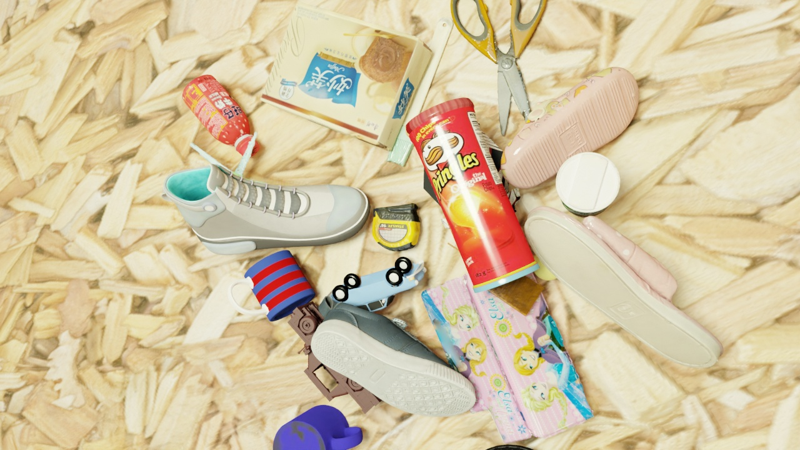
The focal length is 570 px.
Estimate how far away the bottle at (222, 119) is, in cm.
87.4
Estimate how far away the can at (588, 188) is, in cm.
68.2
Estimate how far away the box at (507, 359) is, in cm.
73.9
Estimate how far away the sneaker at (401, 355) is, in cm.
75.8
